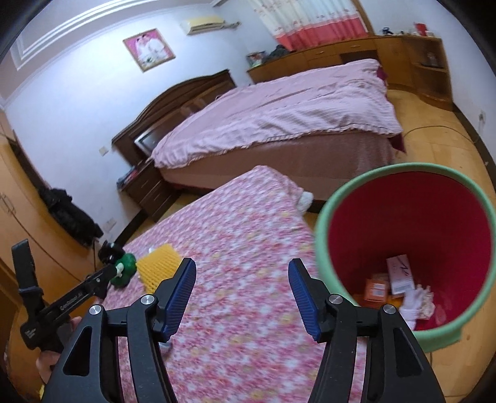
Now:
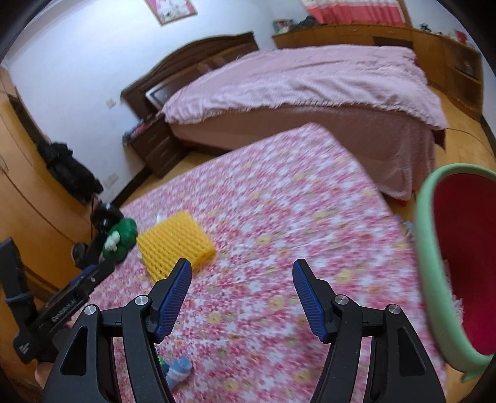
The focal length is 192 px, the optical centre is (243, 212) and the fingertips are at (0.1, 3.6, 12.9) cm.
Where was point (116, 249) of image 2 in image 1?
[121, 275]
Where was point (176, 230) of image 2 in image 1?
[162, 256]
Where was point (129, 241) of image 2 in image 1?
[131, 269]
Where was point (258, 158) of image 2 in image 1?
[218, 200]
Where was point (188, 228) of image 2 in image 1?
[171, 255]
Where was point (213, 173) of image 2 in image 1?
[188, 215]
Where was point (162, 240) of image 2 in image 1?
[153, 263]
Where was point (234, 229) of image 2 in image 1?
[199, 252]
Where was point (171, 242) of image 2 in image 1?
[161, 265]
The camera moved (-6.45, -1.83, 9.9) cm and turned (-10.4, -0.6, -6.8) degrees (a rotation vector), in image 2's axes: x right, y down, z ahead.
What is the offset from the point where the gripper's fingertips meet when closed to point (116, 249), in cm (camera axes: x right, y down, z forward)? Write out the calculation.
In image 1: (121, 275)
Lens distortion: too large to triangulate
Estimated depth ≈ 26.5 cm
Right of the camera ≈ -21.3 cm
Down from the camera ≈ 6.1 cm
Offset = (right, down, depth) - fingertips = (-21.3, 6.1, 26.5) - (0.1, 3.6, 12.9) = (-21.4, 2.5, 13.6) cm
Between the fingers? no
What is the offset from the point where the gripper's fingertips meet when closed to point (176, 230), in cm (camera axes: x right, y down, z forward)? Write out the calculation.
In image 1: (162, 256)
Lens distortion: too large to triangulate
Estimated depth ≈ 21.8 cm
Right of the camera ≈ -8.0 cm
Down from the camera ≈ 2.2 cm
Offset = (right, down, depth) - fingertips = (-8.0, 2.2, 21.8) - (0.1, 3.6, 12.9) = (-8.1, -1.4, 8.9) cm
Between the fingers? no
